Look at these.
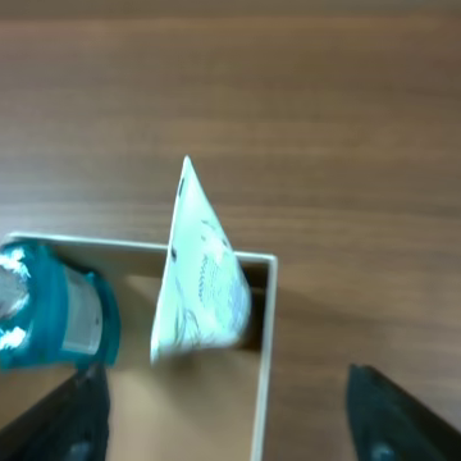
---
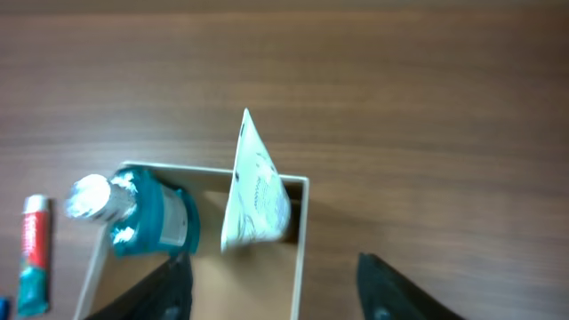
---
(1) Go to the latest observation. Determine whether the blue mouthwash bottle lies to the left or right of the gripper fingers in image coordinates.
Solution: Left
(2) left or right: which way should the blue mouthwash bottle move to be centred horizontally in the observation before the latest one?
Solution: Right
